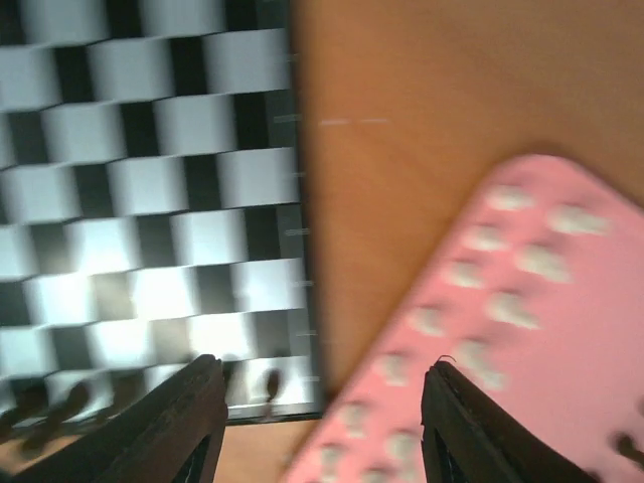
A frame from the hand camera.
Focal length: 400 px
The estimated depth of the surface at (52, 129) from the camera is 219 millimeters.
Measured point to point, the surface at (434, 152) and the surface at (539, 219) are 81 millimeters apart.
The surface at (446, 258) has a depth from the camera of 251 millimeters.
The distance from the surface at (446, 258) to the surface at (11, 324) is 274 millimeters.
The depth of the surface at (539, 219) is 248 millimeters.
